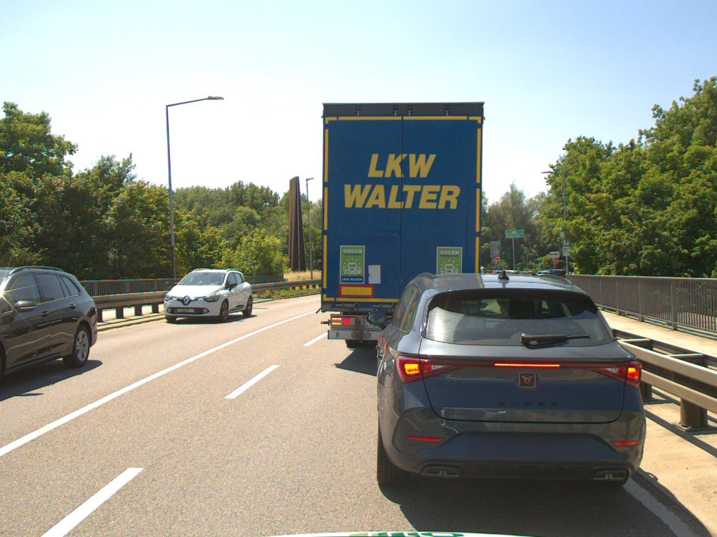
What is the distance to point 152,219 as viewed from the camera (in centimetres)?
3307

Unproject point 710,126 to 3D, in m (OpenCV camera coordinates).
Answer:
(29.62, -11.36, 60.33)

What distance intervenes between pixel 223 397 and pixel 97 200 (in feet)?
82.3

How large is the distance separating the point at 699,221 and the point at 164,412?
143 feet

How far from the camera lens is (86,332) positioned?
36.4ft

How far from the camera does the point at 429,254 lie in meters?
11.4

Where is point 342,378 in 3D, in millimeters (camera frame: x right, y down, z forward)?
(-219, 1449, 9975)

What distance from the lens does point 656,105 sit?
6730 cm

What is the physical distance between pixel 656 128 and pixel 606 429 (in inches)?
2696

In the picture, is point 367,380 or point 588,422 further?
point 367,380

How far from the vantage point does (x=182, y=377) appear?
396 inches

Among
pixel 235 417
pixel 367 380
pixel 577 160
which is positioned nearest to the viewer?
pixel 235 417

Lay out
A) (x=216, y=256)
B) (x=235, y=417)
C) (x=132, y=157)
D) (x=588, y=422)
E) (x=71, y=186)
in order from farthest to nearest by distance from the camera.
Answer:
1. (x=216, y=256)
2. (x=132, y=157)
3. (x=71, y=186)
4. (x=235, y=417)
5. (x=588, y=422)

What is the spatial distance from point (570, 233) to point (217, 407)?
4445 cm

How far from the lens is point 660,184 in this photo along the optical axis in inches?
1881

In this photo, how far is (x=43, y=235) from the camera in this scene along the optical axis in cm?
2969

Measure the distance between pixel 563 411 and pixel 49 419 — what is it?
5330mm

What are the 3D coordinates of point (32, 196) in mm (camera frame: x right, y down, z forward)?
(-14345, -3023, 32061)

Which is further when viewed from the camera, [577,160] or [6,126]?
[577,160]

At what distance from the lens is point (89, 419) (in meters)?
7.20

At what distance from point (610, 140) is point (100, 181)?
169 ft

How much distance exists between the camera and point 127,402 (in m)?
8.15

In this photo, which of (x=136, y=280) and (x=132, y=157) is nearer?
(x=136, y=280)
